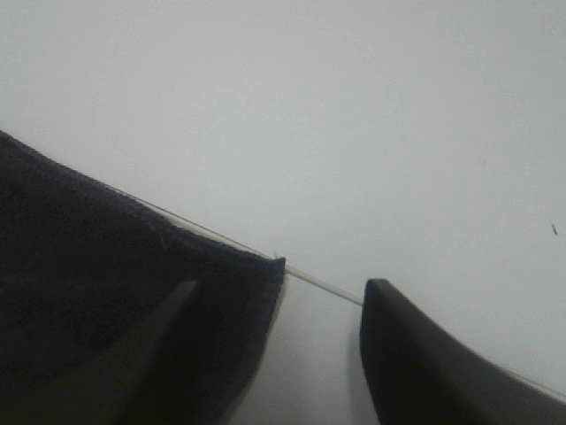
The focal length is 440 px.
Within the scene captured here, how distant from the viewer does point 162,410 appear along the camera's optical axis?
81mm

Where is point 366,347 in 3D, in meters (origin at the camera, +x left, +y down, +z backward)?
(-0.022, 0.039, -0.115)

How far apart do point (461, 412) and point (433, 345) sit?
0.069ft

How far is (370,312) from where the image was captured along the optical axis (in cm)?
11.1

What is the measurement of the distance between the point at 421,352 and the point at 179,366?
0.159 ft

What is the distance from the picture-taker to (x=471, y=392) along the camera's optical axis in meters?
0.069

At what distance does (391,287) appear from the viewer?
0.113 m

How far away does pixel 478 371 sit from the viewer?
0.076 m

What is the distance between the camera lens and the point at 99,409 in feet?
0.205

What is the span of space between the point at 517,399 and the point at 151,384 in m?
0.057

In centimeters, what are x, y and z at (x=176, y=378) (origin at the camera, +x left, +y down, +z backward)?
(2.2, 3.7, -9.1)

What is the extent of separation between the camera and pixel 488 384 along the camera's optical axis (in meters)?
0.071

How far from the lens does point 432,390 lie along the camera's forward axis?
0.074 meters

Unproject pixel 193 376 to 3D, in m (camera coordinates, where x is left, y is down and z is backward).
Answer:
(0.021, 0.043, -0.106)

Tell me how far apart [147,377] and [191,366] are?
0.103ft

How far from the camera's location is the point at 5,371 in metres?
0.118
